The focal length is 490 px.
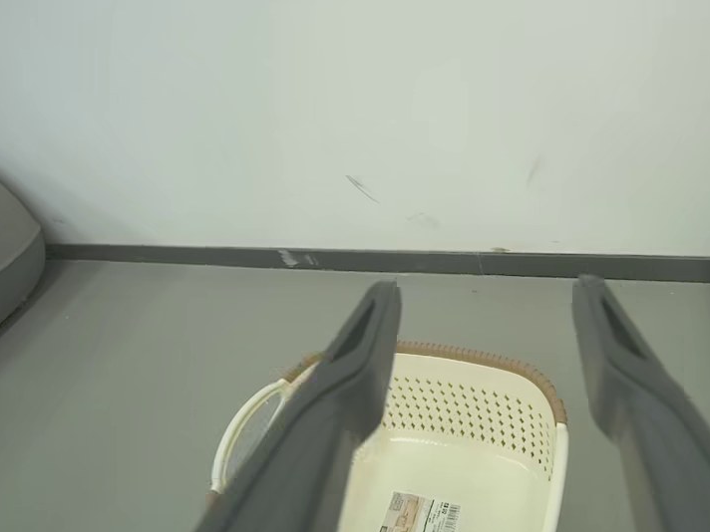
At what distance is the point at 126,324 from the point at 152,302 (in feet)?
0.180

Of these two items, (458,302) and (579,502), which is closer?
(579,502)

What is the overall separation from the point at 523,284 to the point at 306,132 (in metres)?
0.360

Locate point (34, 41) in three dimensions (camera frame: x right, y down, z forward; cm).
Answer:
(-42.6, -30.4, 75.2)

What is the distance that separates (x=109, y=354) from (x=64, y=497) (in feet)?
0.821

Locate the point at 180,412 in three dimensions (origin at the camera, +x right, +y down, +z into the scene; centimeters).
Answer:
(-23.3, 20.3, 73.6)

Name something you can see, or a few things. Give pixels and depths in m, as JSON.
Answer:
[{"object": "basket", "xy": [470, 404], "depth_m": 0.484}]

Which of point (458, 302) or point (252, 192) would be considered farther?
point (252, 192)

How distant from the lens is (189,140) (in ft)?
2.526

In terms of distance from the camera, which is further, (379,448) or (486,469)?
(379,448)

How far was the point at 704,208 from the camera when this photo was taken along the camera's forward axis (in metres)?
0.491

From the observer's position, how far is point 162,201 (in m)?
0.915

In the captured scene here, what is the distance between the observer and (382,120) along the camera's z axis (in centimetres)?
59.9

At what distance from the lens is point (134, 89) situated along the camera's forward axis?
2.419ft

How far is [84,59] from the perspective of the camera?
0.737 m

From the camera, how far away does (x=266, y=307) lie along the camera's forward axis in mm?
842

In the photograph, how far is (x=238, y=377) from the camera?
748 mm

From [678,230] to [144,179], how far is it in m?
0.813
